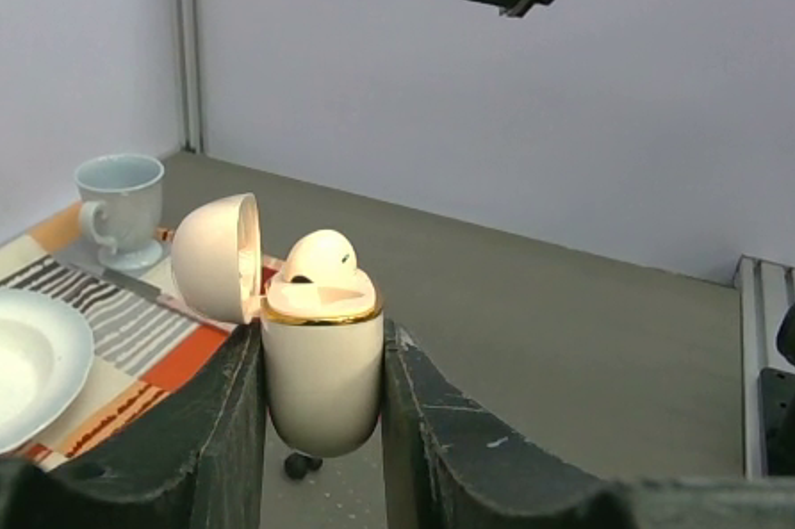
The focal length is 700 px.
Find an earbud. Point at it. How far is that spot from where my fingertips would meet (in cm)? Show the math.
Where the fingertips would meet: pixel (323, 342), depth: about 14.9 cm
Earbud: pixel (323, 259), depth: about 12.5 cm
Forward = object depth - fingertip depth = 12.5 - 14.9 = -2.4 cm
Right of the fingertips: about 0.0 cm
Down from the fingertips: about -1.8 cm
Distance = sqrt(forward^2 + right^2 + down^2) = sqrt((-2.4)^2 + 0.0^2 + (-1.8)^2) = 3.0 cm
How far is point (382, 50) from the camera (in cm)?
84.0
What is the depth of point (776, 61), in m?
0.668
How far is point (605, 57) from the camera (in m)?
0.733
